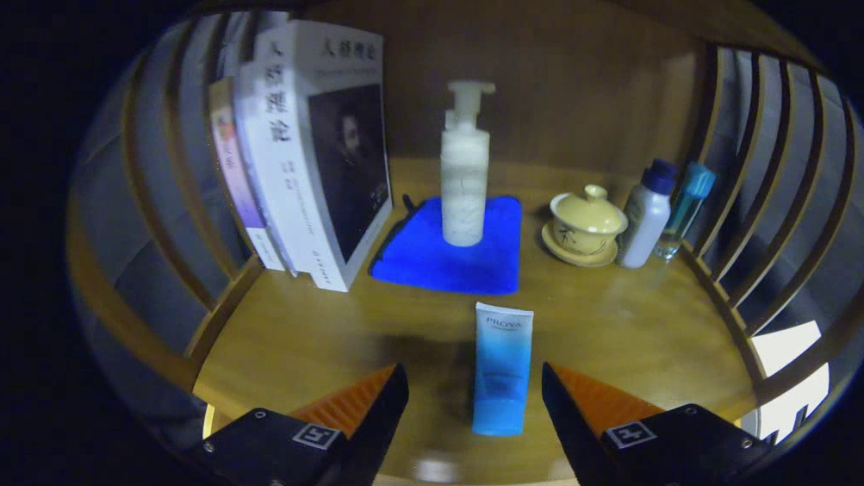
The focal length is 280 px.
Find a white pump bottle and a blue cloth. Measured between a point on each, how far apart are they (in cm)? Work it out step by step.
White pump bottle: pixel (463, 139), depth ~ 20.9 cm
Blue cloth: pixel (425, 264), depth ~ 25.3 cm
Offset across the image ~ 12.1 cm
Depth offset = 25.3 - 20.9 = 4.4 cm
Straight-line distance = sqrt(offset across the image**2 + depth offset**2) = sqrt(12.1**2 + 4.4**2) = 12.9 cm
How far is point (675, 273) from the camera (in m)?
0.279
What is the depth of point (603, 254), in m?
0.273
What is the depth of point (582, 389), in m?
0.108
